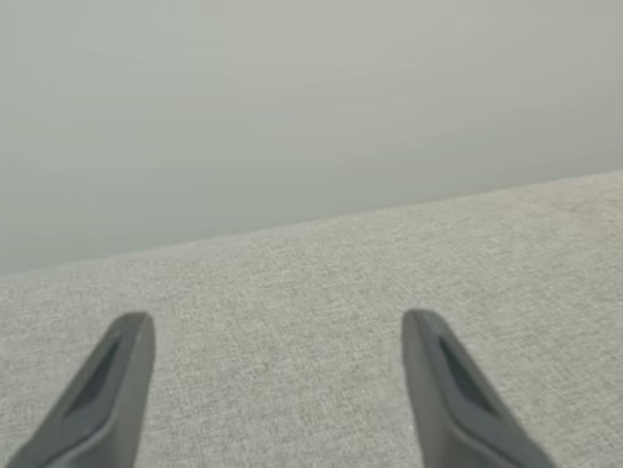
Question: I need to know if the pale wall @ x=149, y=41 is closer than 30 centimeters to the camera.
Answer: no

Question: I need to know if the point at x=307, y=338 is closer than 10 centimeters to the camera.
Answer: no

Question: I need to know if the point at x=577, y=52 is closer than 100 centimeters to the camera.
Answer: yes

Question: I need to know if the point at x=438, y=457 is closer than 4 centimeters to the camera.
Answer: no

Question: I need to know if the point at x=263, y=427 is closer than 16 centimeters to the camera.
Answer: no

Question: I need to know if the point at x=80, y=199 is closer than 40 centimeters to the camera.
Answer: no

